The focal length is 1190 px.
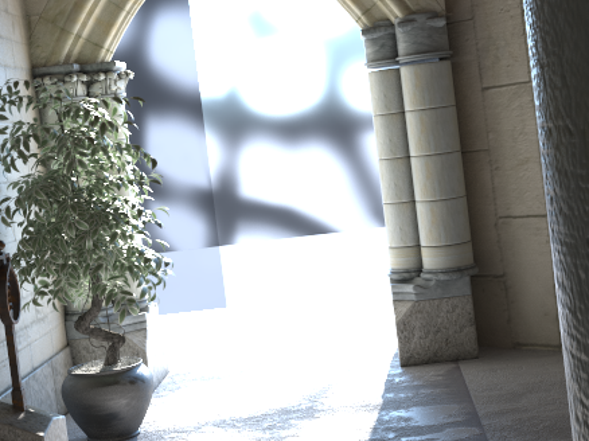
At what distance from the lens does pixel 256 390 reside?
5933mm

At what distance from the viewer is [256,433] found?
5.06 m

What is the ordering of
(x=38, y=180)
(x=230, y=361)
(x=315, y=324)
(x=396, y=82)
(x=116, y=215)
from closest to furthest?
(x=116, y=215), (x=38, y=180), (x=396, y=82), (x=230, y=361), (x=315, y=324)

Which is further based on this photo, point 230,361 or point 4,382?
point 230,361

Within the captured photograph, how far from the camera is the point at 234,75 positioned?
25.9 ft

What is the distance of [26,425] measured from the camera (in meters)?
4.18

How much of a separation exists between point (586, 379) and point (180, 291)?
1194cm

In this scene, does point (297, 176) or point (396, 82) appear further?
point (297, 176)

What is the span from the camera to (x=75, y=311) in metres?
6.14

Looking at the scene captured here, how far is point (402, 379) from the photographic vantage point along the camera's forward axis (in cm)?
577

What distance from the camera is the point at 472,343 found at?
605 cm

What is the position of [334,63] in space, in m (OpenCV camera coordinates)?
(0.26, -1.04, 7.87)

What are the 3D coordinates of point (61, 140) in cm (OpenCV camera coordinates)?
(-98, -34, 498)

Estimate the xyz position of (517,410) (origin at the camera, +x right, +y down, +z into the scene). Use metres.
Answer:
(0.91, 0.78, 4.90)

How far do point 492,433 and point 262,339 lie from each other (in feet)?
9.92

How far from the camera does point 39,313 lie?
225 inches

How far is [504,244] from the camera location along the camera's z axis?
6154mm

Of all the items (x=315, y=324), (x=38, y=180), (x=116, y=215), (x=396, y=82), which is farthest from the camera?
(x=315, y=324)

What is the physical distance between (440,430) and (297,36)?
3.79m

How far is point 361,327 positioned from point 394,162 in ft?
5.32

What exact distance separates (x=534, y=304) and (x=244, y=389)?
1533 millimetres

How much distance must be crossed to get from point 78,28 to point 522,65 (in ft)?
7.45

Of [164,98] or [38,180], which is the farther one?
[164,98]
